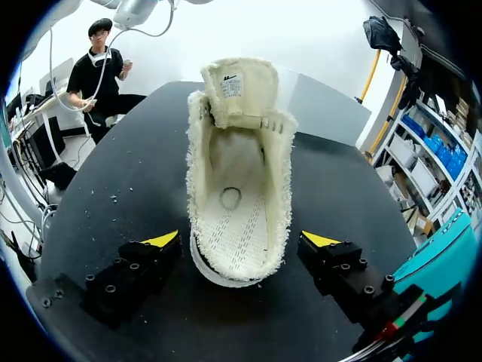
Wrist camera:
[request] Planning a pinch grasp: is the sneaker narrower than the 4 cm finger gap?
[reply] no
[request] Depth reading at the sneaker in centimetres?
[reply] 19.5
